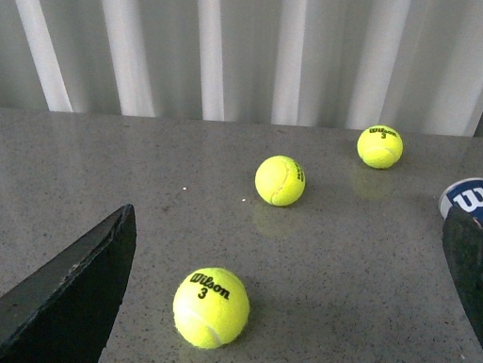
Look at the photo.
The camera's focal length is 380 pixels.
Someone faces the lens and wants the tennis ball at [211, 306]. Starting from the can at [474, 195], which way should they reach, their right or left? Right.
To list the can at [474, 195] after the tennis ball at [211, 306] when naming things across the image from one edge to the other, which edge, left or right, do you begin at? Left.
